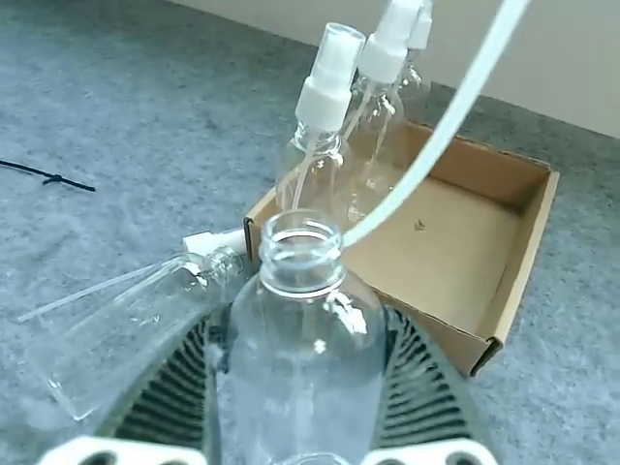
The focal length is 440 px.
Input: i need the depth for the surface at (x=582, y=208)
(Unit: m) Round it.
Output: ~0.34 m
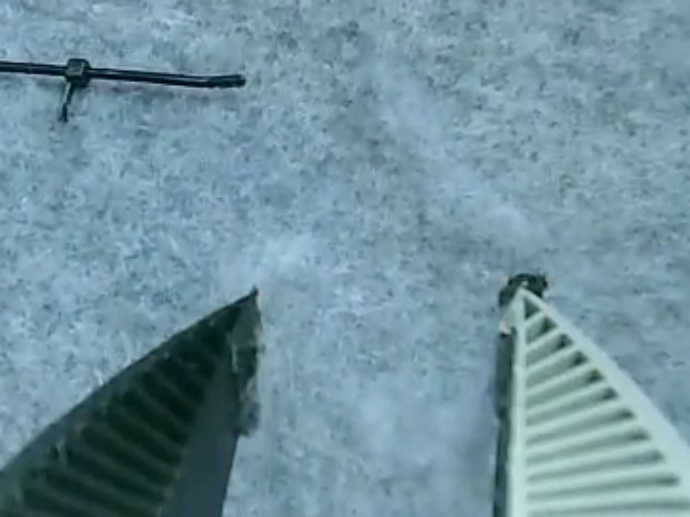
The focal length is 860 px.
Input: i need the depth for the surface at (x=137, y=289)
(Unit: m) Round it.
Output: ~0.17 m
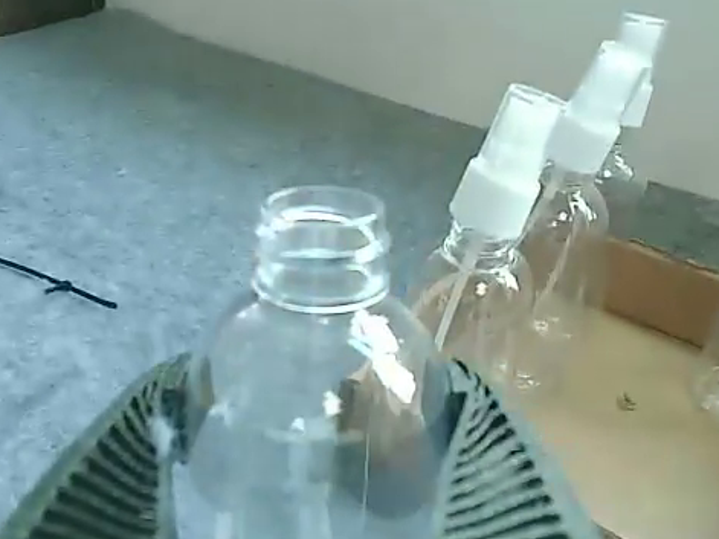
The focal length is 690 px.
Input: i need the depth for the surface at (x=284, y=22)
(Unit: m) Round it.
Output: ~0.58 m
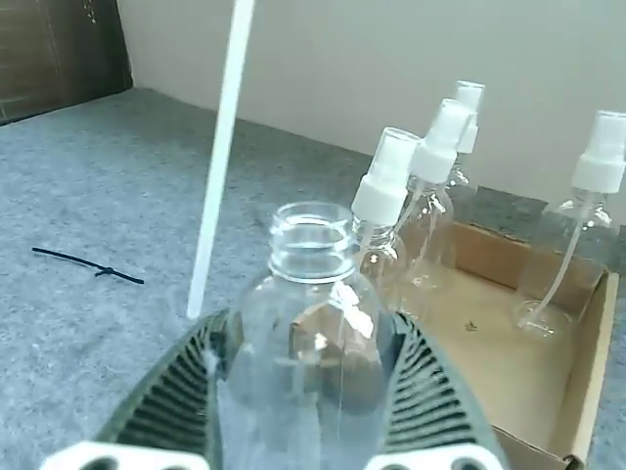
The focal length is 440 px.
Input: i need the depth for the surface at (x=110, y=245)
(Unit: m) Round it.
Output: ~0.37 m
